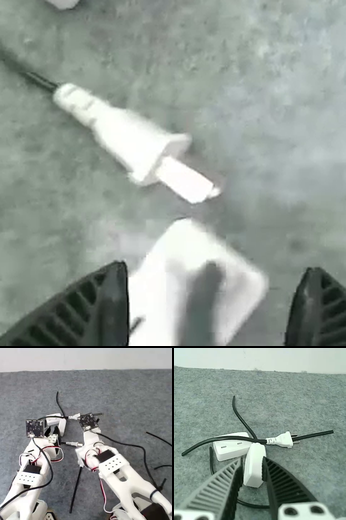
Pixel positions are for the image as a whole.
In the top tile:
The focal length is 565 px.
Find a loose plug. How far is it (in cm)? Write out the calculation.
Position in the image: (130, 142)
Endpoints: (123, 166), (144, 118)
Span in pixels = √((144 - 123)² + (166 - 118)²) = 52 px
Actual span ≈ 1.6 cm
Distance from the camera = focal length × actual span / span in pixels = 565 × 1.6 / 52 = 17.4 cm
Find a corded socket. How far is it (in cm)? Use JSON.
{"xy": [231, 290], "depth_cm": 16.2}
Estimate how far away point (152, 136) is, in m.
0.167
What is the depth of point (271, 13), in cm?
17.7
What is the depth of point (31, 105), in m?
0.184
